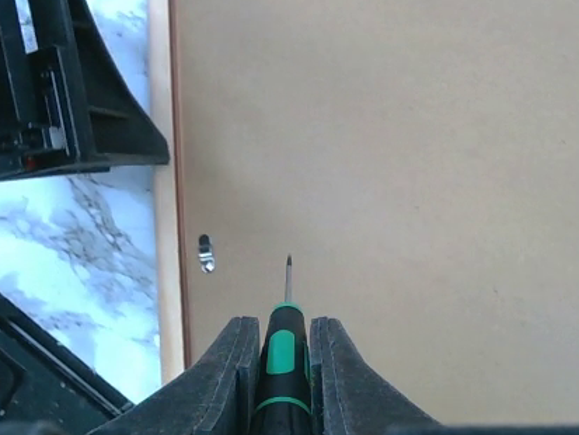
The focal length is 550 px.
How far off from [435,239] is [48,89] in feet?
0.68

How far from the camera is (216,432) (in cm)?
7.3

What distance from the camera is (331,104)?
335 mm

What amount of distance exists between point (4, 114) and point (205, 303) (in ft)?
0.47

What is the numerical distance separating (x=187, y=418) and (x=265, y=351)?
40 mm

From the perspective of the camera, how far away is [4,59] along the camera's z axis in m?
0.24

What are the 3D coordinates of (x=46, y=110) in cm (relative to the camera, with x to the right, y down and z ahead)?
(-10.6, -4.7, 24.9)

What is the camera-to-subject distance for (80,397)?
1.117 ft

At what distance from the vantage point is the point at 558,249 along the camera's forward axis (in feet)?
0.96

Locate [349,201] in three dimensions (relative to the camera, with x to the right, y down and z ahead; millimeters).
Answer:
(35, -9, 321)

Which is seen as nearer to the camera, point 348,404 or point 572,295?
point 348,404

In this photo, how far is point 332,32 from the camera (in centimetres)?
34.4

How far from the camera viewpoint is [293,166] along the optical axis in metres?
0.33

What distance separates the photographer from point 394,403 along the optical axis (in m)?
0.08

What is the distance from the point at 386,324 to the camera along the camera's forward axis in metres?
0.30

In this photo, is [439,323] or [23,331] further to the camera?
[23,331]

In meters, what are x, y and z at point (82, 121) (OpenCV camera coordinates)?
(-0.092, -0.042, 0.250)

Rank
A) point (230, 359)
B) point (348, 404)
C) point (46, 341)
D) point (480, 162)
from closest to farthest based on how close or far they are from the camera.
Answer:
point (348, 404) < point (230, 359) < point (480, 162) < point (46, 341)

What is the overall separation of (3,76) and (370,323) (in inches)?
8.41

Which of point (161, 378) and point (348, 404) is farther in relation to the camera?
point (161, 378)

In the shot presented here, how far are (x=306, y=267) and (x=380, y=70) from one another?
12.5 centimetres

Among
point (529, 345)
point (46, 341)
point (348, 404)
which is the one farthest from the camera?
point (46, 341)

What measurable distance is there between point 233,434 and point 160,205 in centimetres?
28.0
